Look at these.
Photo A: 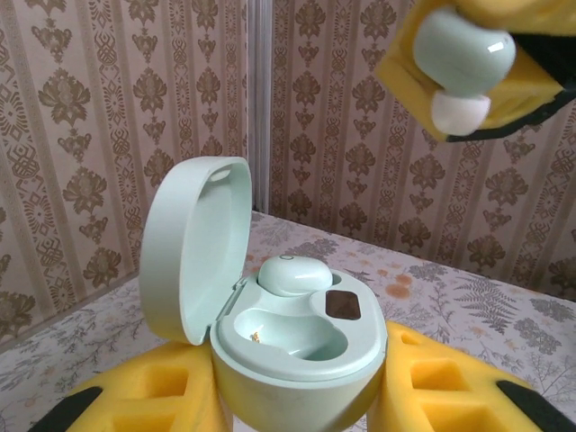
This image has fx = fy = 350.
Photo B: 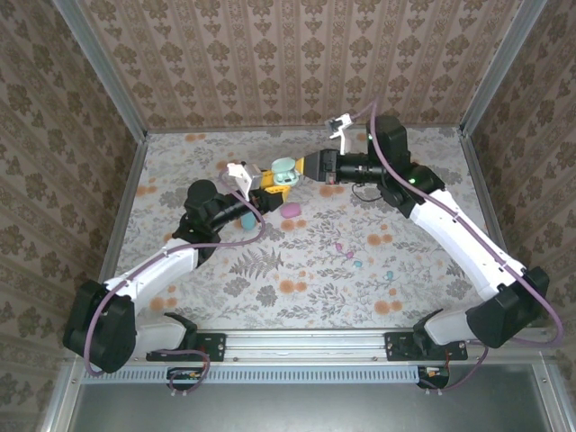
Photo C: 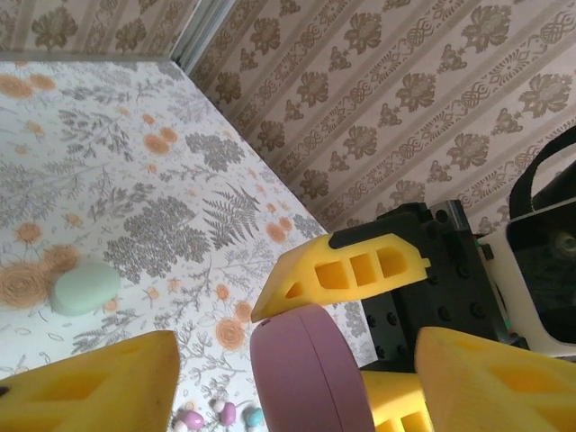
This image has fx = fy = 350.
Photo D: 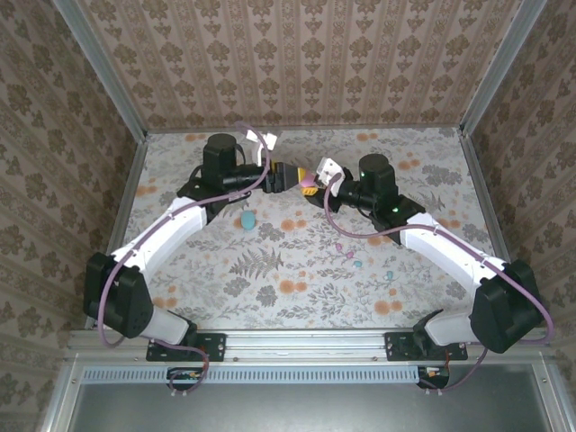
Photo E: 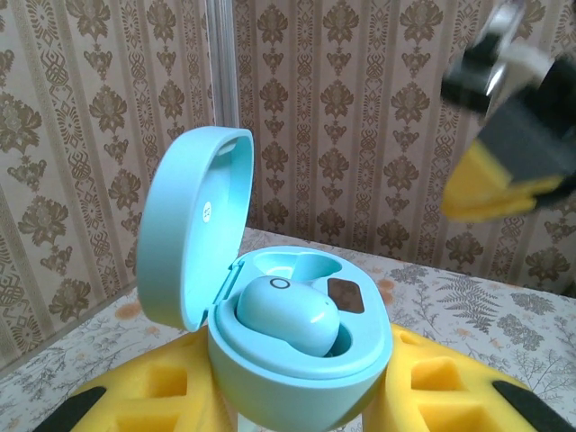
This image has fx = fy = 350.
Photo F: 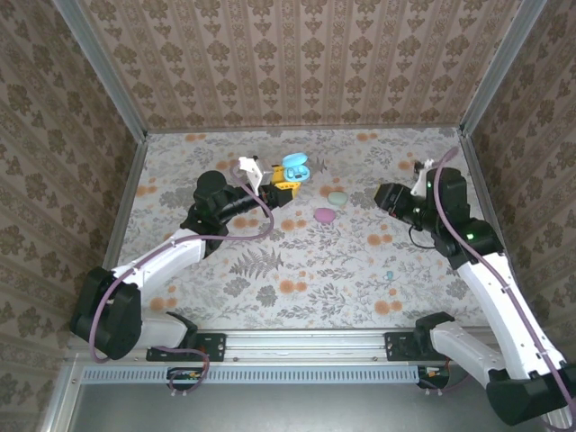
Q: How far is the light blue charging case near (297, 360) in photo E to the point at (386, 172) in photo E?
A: They're about 68.0 cm apart.
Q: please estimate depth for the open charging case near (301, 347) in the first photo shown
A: That's 7.7 cm.
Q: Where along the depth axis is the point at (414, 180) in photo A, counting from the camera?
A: That's 71.4 cm.
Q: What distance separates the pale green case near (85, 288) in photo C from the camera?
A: About 32.4 cm from the camera.
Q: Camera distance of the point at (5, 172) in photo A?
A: The depth is 43.4 cm.
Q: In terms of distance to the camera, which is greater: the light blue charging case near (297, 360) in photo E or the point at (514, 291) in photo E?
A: The point at (514, 291) in photo E.
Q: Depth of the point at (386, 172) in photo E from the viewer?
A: Estimated at 70.5 cm.
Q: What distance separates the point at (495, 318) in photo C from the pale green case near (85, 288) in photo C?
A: Somewhere around 33.1 cm.
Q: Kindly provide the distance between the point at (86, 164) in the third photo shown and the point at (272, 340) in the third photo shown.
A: They're about 43.4 cm apart.
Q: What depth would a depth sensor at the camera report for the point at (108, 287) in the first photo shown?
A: Somewhere near 60.1 cm.
